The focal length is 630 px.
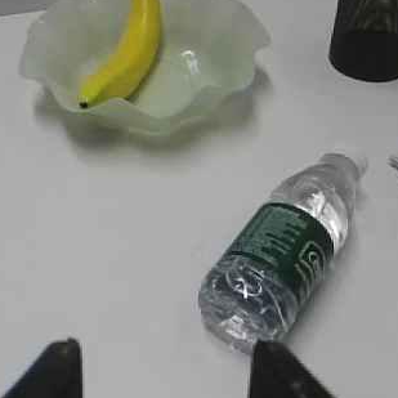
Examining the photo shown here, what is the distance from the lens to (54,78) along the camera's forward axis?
21.91 inches

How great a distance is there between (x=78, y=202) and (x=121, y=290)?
0.303 ft

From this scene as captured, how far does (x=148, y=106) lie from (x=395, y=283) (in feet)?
0.861

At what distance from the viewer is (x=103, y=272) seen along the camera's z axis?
0.441 meters

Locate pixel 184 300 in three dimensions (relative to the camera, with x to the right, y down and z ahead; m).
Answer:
(-0.010, 0.069, 0.426)

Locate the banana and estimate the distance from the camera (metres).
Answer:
(128, 40), 0.578 metres

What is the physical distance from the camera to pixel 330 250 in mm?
410

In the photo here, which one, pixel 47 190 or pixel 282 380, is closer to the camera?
pixel 282 380

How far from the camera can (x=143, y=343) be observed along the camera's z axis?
0.402 meters

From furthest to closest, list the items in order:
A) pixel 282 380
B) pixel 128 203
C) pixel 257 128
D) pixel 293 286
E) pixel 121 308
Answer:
pixel 257 128
pixel 128 203
pixel 121 308
pixel 293 286
pixel 282 380

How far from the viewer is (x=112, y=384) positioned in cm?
38.1

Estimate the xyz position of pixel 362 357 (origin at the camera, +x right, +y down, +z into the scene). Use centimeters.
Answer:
(10.0, 9.8, 40.0)

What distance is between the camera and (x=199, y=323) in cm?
41.4

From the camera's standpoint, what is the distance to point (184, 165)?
520mm

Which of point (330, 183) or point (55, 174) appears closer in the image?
point (330, 183)

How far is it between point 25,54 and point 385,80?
12.81 inches

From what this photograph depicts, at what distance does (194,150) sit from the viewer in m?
0.532

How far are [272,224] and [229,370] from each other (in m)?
0.094
